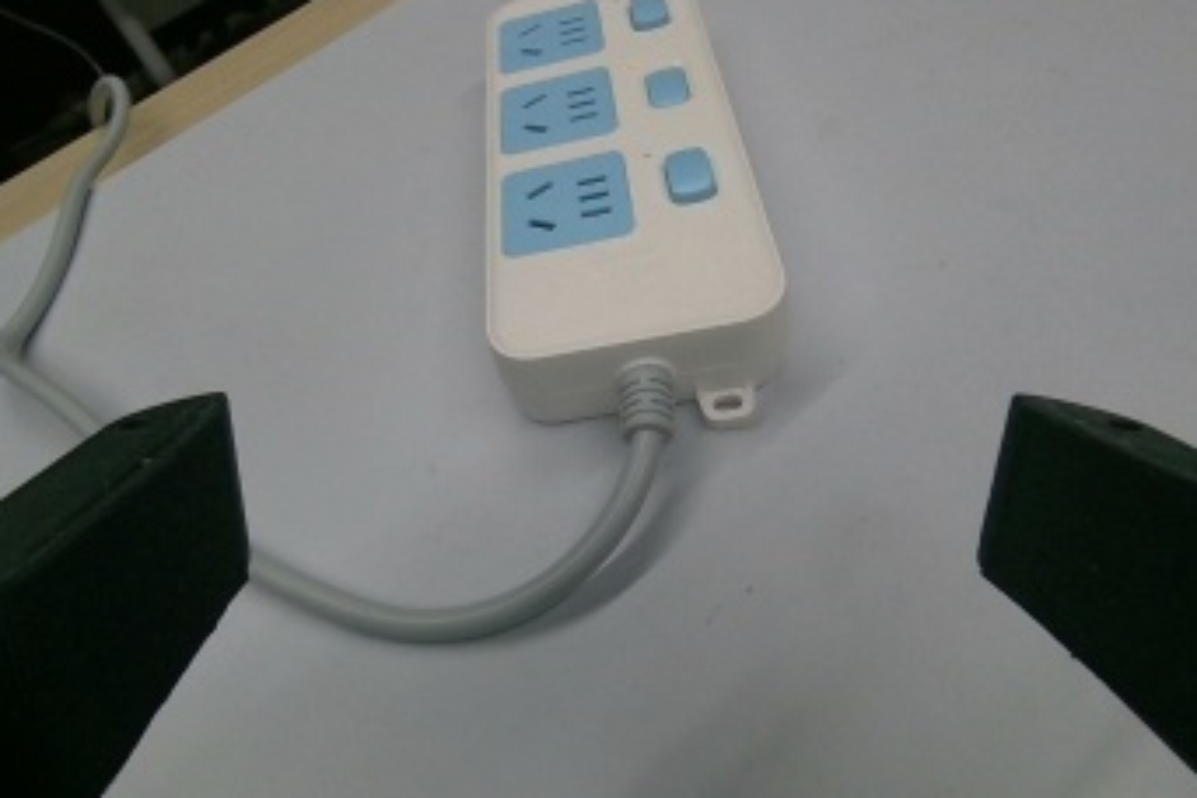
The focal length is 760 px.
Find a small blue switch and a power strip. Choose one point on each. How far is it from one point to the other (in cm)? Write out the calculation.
Small blue switch: pixel (687, 162), depth ≈ 19.5 cm
Power strip: pixel (635, 267), depth ≈ 18.2 cm
Gap in the image plane ≈ 3.3 cm
Depth gap = 19.5 − 18.2 = 1.3 cm
Straight-line distance = √(gap in the image plane² + depth gap²) = √(3.3² + 1.3²) = 3.5 cm
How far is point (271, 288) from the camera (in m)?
0.254
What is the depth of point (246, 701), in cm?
17.3
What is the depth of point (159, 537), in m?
0.074
